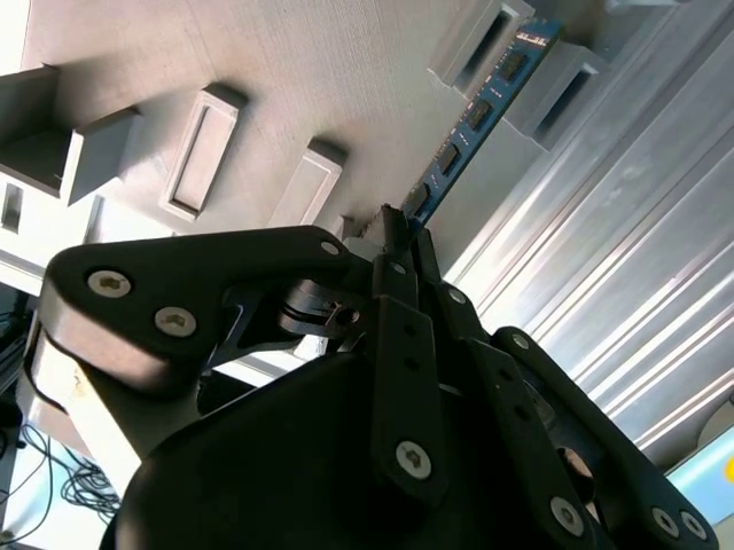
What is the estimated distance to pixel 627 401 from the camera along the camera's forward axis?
0.280 meters

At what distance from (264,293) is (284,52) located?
118 mm

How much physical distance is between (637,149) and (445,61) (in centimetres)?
9.9

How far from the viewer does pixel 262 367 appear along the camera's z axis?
0.279m

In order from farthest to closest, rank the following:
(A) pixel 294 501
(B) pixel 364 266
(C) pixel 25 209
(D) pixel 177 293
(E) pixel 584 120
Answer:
(C) pixel 25 209
(E) pixel 584 120
(B) pixel 364 266
(D) pixel 177 293
(A) pixel 294 501

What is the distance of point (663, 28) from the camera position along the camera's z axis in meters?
0.176

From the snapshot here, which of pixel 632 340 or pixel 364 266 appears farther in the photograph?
pixel 632 340

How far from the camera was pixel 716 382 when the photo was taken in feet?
0.886

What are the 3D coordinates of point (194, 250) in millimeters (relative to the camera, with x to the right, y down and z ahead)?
(-36, -4, 94)

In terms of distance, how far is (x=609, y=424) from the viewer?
105 millimetres

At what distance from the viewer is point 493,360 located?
99 millimetres

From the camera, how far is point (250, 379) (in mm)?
282

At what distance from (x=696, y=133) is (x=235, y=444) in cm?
22.7

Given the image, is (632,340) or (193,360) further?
(632,340)

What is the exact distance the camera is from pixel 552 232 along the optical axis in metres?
0.223

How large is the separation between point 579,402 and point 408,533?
64 millimetres

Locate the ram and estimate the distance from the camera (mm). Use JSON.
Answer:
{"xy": [477, 114], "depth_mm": 152}

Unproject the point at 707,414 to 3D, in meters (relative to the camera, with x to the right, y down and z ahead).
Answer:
(0.214, 0.090, 0.281)
